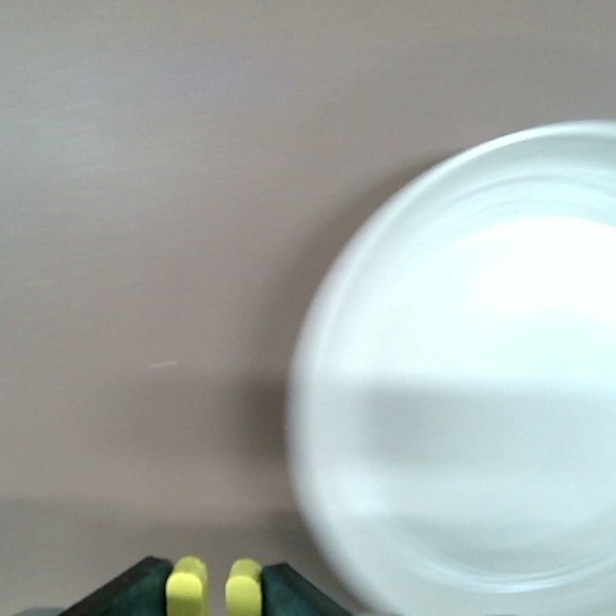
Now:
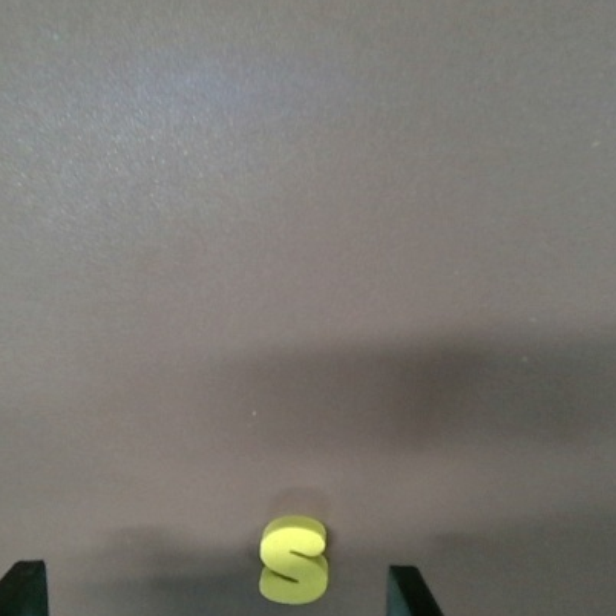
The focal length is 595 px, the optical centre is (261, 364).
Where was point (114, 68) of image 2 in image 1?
out of view
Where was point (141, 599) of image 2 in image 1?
out of view
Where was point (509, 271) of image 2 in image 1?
[36, 497]
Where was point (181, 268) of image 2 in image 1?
out of view
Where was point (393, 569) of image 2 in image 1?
on the gripper
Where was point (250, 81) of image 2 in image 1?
out of view
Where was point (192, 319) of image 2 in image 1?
out of view
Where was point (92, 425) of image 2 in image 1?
out of view
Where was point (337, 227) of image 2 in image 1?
out of view
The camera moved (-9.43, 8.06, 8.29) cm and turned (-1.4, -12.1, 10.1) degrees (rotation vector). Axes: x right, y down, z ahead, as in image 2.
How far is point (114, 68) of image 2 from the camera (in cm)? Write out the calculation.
Same point in image 1: out of view, so can't triangulate
Depth by eye ~ 16.0 cm
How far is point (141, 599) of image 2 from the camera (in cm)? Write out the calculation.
Same point in image 1: out of view, so can't triangulate
Depth by eye ~ 18.8 cm
